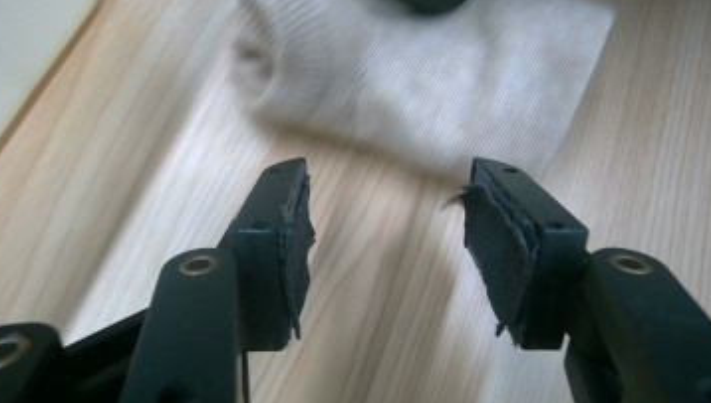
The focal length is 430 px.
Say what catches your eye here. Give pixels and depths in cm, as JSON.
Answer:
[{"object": "sock", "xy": [416, 72], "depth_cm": 12.0}]

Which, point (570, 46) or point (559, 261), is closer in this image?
point (559, 261)

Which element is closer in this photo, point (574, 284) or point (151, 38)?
point (574, 284)

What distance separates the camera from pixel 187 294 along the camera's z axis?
63mm

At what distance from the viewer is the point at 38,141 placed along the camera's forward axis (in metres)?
0.123

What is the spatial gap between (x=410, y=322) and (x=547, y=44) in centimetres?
8.8

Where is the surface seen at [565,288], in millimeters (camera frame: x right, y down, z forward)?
(36, 15, 73)

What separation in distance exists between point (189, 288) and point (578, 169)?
11.4cm

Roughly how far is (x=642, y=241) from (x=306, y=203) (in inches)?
3.86

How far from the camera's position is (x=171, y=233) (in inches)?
4.63

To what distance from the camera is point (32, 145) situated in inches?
4.83

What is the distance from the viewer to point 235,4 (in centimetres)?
13.9

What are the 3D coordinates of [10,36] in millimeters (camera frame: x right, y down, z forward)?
(-88, -42, 110)

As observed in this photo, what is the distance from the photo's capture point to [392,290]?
0.116m

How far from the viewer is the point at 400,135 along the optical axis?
0.399ft

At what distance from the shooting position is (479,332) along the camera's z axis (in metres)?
0.114

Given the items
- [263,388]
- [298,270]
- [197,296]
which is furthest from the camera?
[263,388]

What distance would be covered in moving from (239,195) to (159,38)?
0.192ft
